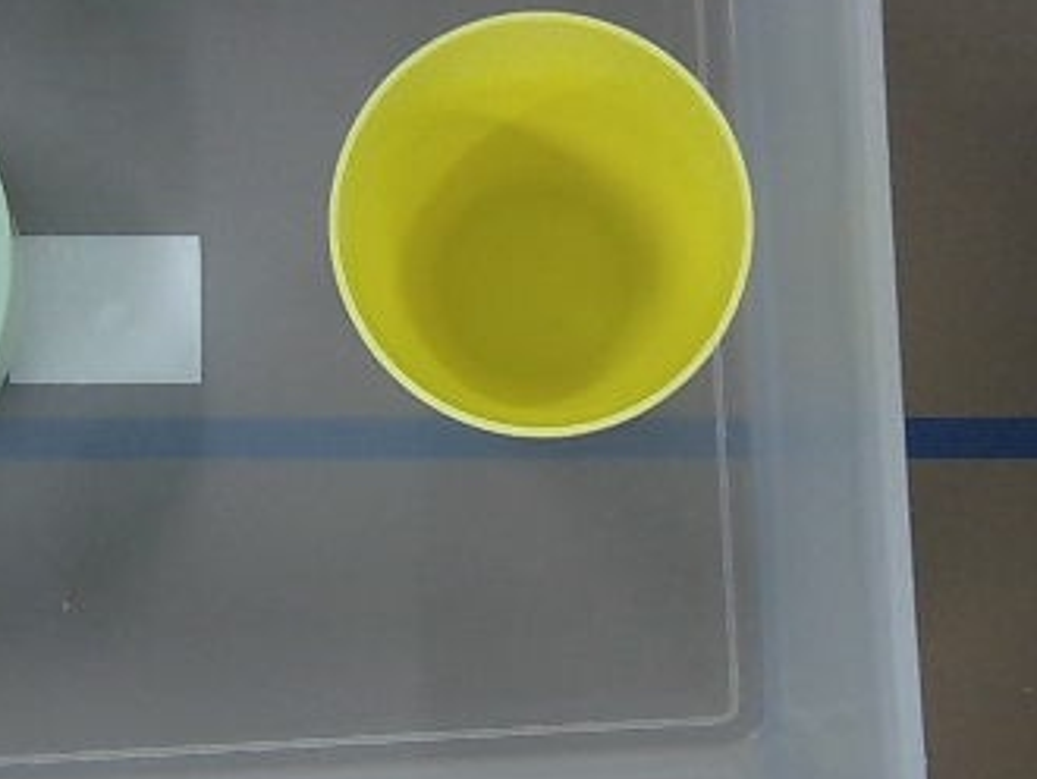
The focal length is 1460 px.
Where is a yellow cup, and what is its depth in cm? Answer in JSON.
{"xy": [542, 205], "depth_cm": 33.9}
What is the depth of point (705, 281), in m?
0.289
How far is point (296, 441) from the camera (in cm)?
34.5
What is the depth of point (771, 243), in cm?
32.4
